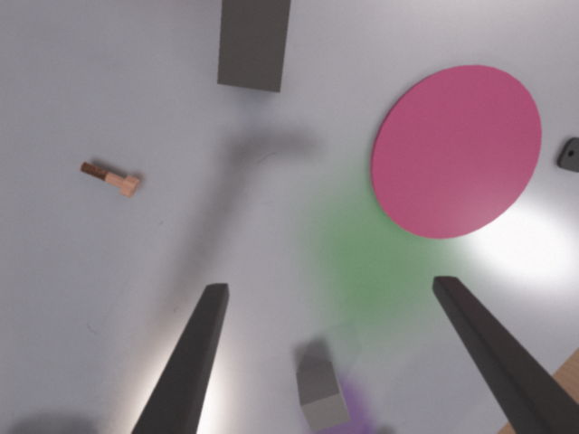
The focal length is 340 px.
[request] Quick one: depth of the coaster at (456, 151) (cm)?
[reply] around 19.6 centimeters
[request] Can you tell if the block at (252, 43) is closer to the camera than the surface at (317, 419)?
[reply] yes
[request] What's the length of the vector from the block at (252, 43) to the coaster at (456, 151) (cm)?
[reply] around 12.9 centimeters
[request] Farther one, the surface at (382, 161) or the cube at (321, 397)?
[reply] the cube at (321, 397)
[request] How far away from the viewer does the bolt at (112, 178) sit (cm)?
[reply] around 18.0 centimeters
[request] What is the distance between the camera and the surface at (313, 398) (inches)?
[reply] around 8.9 inches
